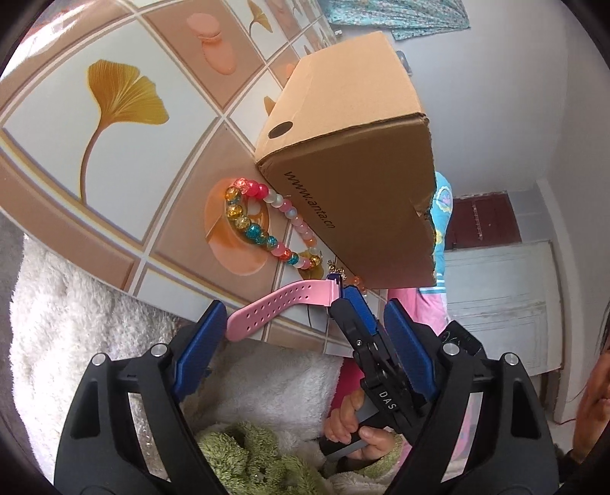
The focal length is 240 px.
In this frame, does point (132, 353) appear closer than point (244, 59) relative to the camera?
Yes

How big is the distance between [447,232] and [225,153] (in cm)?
330.5

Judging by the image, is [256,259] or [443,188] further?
[443,188]

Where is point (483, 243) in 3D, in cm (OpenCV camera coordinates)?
(228.3, 2.1, 241.3)

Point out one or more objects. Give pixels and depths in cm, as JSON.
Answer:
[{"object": "box", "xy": [351, 171], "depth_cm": 13.0}, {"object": "pink strap", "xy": [282, 304], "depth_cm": 14.9}]

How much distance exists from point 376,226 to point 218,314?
0.135 meters

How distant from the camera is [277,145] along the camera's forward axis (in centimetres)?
12.9

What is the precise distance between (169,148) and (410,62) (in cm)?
222.9

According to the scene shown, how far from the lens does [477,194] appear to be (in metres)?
2.663

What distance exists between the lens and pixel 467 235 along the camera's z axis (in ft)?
8.535

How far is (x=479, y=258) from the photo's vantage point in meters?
2.387

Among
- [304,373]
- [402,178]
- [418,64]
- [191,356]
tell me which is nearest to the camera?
[191,356]

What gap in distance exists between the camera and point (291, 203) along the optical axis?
6.64 inches

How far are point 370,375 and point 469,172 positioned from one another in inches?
124.25

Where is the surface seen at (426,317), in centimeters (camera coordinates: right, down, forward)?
(42.9, 27.2, 73.7)

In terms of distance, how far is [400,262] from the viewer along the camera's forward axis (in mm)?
241

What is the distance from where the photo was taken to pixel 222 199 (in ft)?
0.380

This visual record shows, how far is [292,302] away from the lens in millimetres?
159
